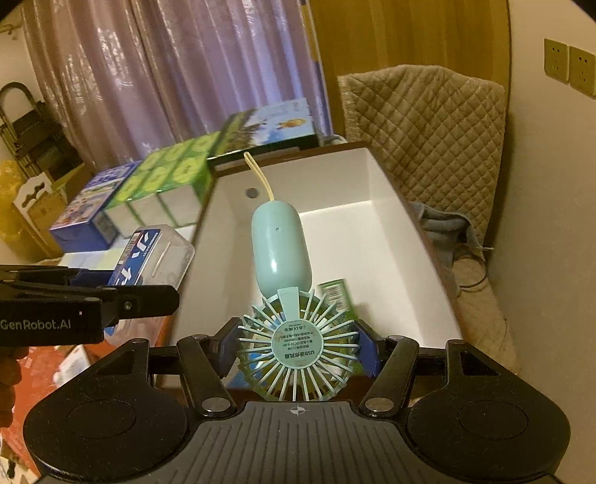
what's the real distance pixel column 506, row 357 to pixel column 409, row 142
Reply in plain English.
The straight-line distance between pixel column 506, row 357 and pixel column 409, row 142 is 22.2 in.
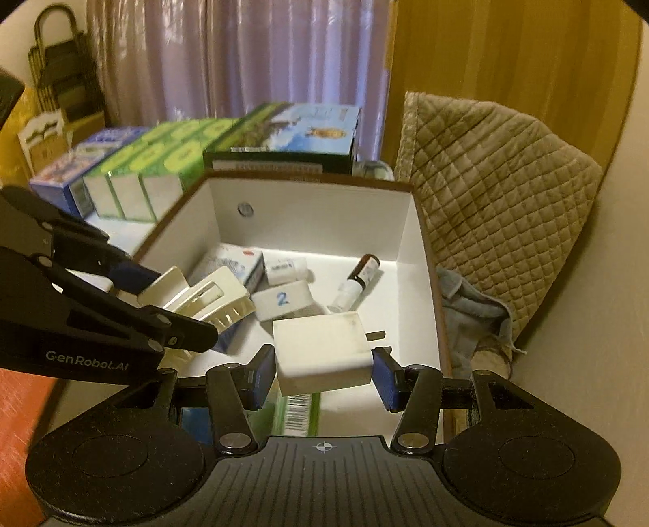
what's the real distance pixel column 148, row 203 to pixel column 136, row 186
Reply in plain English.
The straight-line distance between pixel column 148, row 203 and pixel column 136, row 186 is 1.4 in.
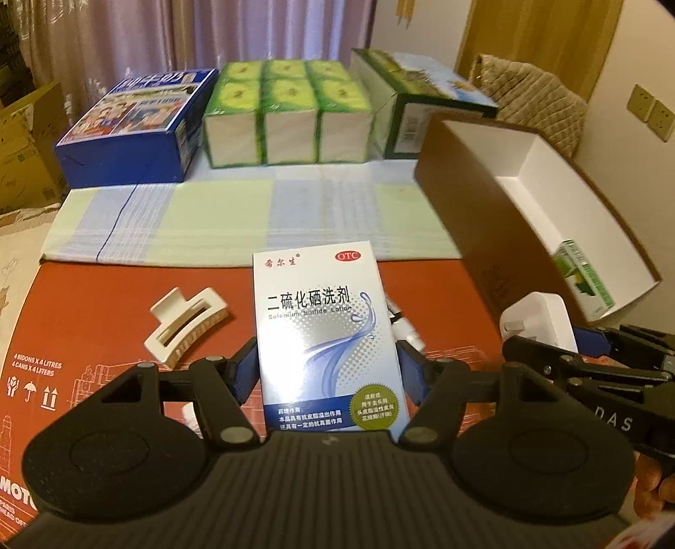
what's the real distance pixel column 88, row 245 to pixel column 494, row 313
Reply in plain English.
The straight-line distance between pixel column 88, row 245 and pixel column 494, row 313 is 20.3 in.
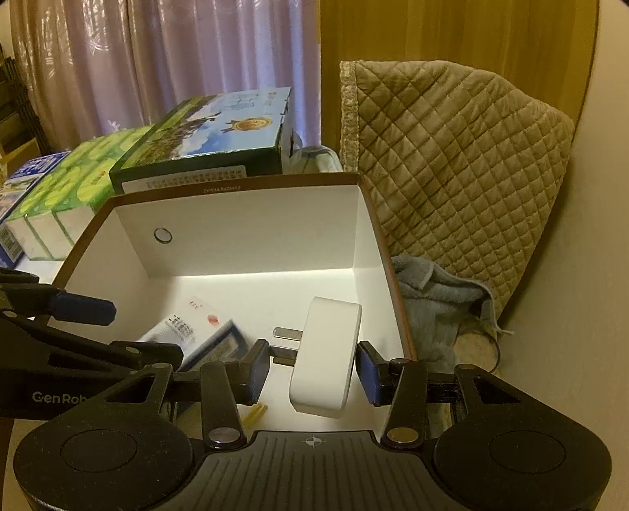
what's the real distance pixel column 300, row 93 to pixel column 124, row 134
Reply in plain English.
The straight-line distance between pixel column 300, row 93 and pixel column 124, row 134 is 37.6 in.
